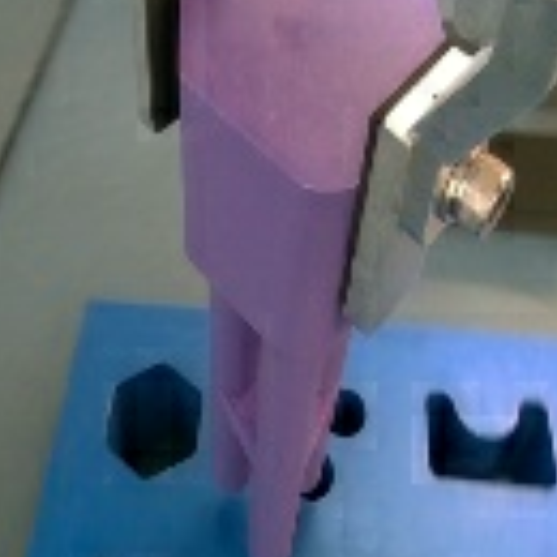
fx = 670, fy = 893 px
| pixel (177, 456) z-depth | 320 millimetres |
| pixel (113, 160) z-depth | 430 millimetres |
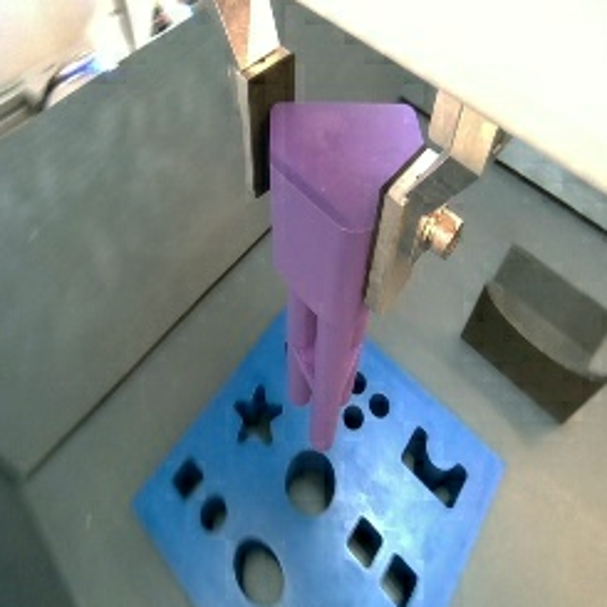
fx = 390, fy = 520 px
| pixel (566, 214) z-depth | 524 millimetres |
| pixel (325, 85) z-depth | 508 millimetres |
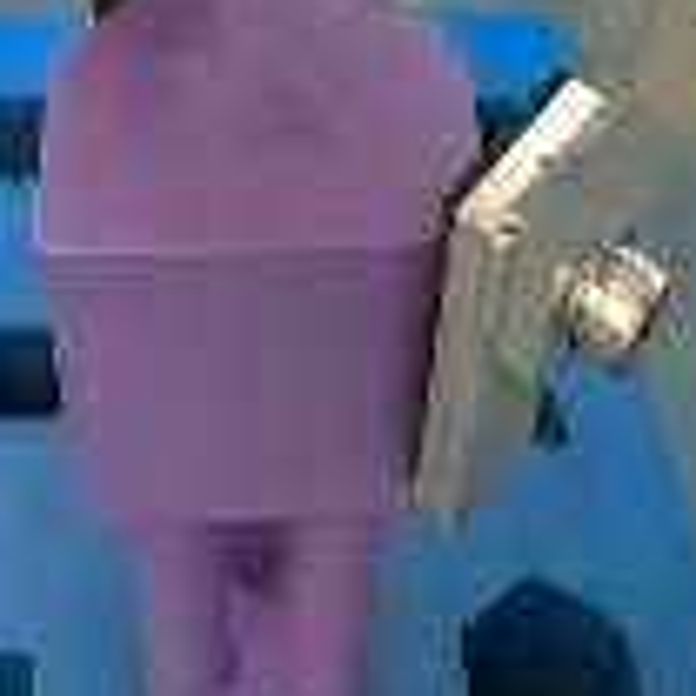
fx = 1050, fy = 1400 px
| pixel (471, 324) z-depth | 126 millimetres |
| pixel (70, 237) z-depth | 126 millimetres |
